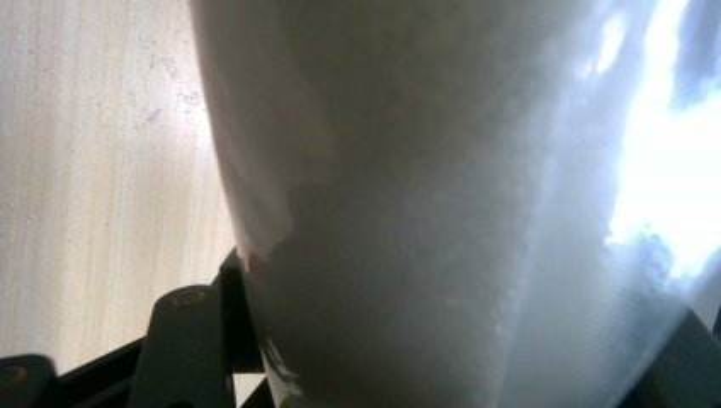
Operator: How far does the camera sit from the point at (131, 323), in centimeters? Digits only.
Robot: 19.9
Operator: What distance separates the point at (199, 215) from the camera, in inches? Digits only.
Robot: 9.5
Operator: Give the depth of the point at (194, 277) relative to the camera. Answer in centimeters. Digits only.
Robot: 24.9
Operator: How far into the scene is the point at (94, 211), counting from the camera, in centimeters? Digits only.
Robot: 16.1
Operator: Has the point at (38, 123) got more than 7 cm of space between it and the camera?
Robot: Yes.
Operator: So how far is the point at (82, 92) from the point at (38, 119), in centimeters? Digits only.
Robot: 2.0
